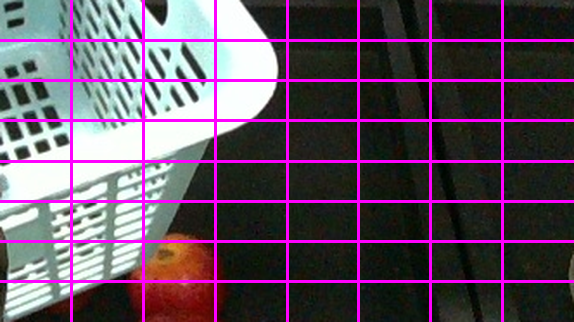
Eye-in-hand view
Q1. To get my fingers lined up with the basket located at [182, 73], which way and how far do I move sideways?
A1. Left: 3.4 centimeters

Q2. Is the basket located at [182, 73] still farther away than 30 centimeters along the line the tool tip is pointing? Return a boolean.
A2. False

